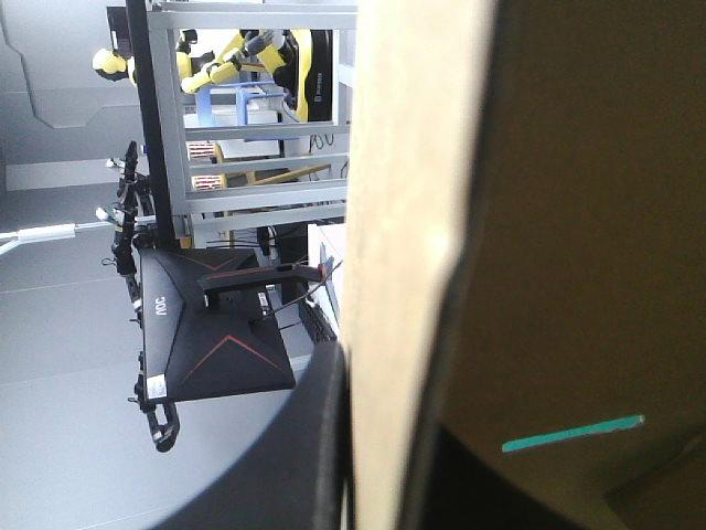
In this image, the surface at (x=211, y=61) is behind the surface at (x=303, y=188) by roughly 1.32 m.
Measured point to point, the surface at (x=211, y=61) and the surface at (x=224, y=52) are 0.10 m apart.
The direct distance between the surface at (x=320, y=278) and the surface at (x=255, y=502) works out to 1.66 m.
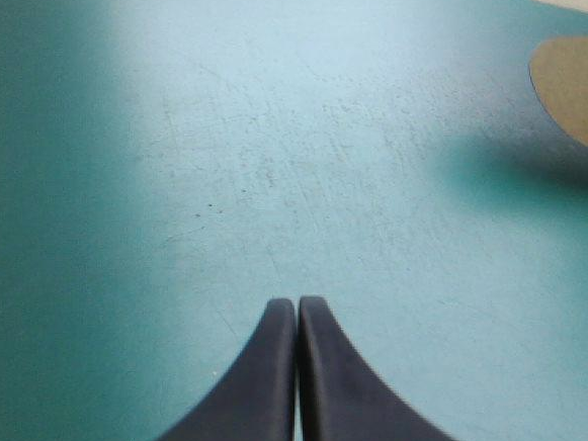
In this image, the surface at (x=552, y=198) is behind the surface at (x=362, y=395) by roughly 0.33 m.
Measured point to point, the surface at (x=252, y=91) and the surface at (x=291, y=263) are 0.21 m apart.
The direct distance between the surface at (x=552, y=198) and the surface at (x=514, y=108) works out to 0.13 m.
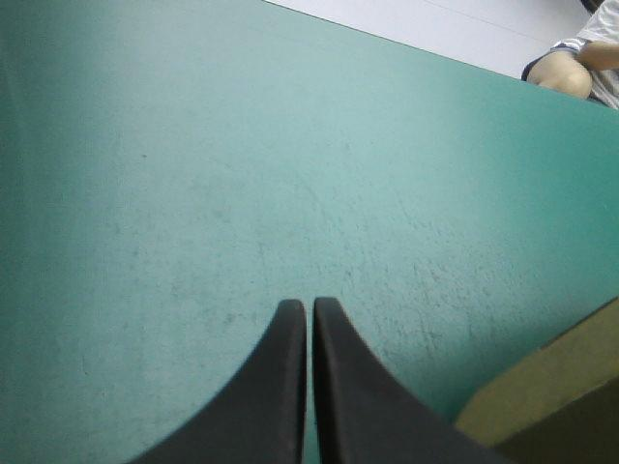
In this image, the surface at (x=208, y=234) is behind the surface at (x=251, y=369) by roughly 0.28 m.
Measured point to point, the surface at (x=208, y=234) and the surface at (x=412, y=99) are 0.34 m apart.
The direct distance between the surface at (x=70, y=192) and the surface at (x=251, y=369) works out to 0.29 m.
